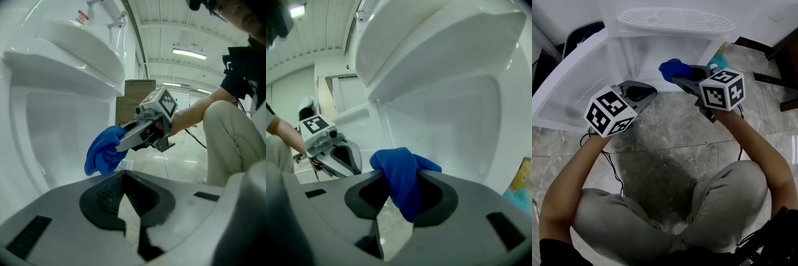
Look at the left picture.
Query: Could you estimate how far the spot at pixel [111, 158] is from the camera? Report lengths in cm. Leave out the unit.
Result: 15
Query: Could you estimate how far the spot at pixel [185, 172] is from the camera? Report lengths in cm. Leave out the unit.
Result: 46
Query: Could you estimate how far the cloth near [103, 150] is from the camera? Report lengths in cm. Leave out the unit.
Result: 14
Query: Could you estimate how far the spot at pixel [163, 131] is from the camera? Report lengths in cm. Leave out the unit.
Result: 17
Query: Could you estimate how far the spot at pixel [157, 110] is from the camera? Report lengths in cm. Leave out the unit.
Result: 17
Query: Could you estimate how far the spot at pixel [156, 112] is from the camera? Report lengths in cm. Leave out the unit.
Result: 18
